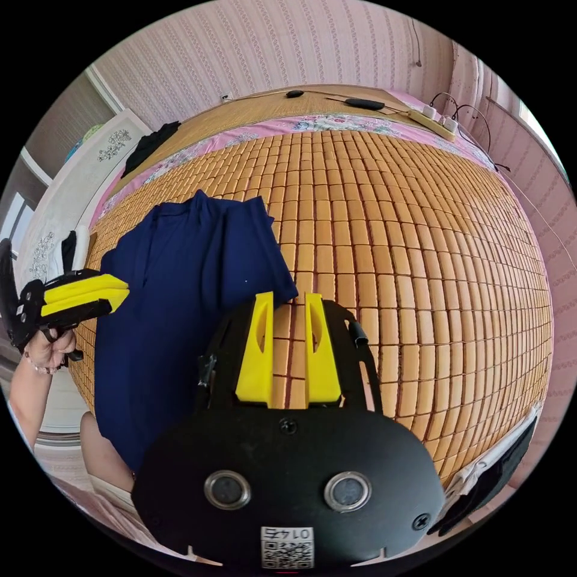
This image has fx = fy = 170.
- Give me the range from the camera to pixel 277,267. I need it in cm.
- About 17.9 centimetres.
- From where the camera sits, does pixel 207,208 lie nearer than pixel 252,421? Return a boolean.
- False
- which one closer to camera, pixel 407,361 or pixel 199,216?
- The closer one is pixel 407,361.
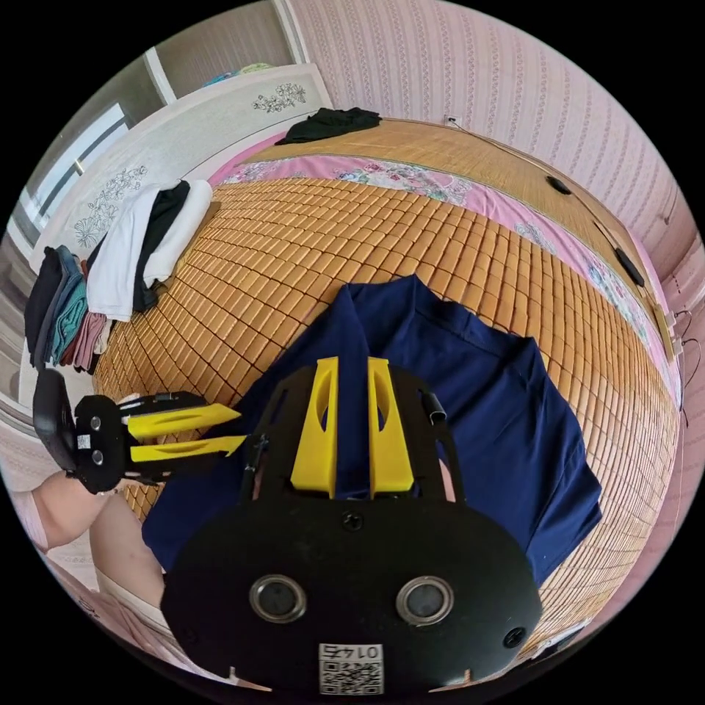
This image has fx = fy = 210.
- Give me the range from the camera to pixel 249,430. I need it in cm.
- About 19.2 centimetres.
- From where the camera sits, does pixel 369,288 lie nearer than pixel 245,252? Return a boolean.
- True
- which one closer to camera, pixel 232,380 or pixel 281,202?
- The closer one is pixel 232,380.
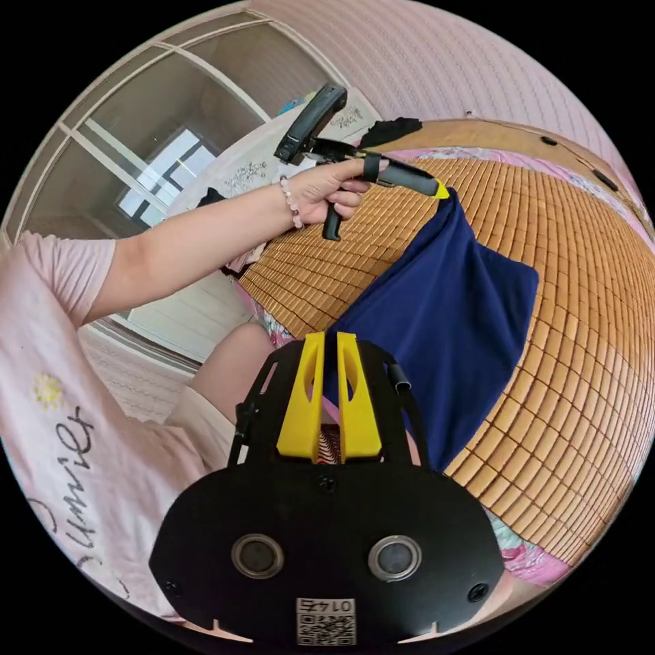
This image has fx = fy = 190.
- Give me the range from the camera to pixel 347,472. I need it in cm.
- About 4.7 centimetres.
